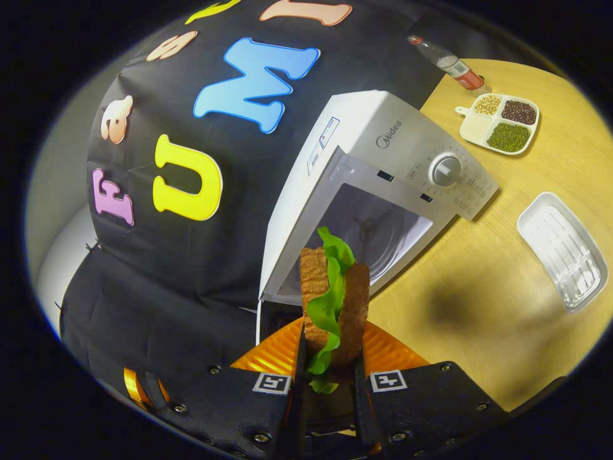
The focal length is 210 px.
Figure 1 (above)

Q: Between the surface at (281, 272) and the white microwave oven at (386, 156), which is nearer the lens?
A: the white microwave oven at (386, 156)
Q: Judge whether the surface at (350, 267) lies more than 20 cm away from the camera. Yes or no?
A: no
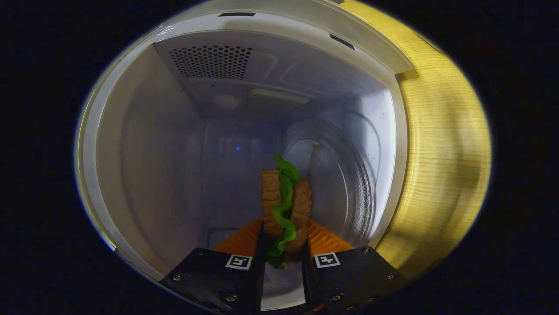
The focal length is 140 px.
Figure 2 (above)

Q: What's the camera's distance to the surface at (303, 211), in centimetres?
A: 10.1 cm
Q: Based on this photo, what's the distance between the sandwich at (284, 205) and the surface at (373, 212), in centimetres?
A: 7.5 cm
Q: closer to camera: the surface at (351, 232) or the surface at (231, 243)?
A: the surface at (231, 243)
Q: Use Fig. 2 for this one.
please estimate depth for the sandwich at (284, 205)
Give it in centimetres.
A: 10.2 cm
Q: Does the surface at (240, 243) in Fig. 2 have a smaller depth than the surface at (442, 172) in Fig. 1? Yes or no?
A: yes
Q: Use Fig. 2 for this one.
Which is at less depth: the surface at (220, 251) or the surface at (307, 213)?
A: the surface at (220, 251)
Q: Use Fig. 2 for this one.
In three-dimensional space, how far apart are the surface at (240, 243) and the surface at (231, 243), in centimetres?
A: 0.7 cm
